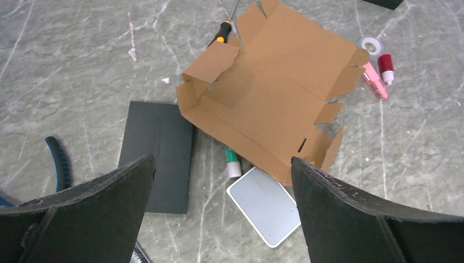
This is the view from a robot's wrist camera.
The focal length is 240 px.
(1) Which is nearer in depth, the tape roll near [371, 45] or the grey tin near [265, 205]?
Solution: grey tin
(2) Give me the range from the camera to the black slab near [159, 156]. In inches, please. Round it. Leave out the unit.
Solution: 13
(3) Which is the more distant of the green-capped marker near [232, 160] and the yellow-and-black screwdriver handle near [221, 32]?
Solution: yellow-and-black screwdriver handle
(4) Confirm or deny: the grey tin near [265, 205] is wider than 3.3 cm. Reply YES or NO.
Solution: YES.
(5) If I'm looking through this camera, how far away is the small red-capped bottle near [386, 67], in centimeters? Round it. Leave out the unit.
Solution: 43
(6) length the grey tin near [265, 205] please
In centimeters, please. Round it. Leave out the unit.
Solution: 10
